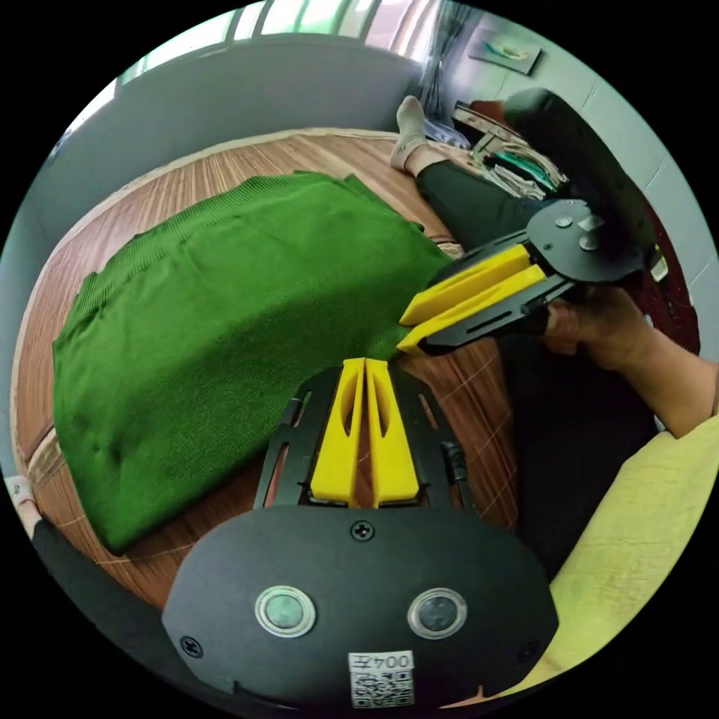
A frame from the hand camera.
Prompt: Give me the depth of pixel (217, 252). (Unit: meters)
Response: 0.187

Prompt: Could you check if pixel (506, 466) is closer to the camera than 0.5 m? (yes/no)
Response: yes

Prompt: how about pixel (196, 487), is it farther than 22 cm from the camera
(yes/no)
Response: no

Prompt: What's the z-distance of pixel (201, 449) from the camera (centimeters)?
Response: 13.2

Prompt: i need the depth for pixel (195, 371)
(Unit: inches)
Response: 5.8

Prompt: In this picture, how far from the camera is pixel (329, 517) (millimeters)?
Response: 48

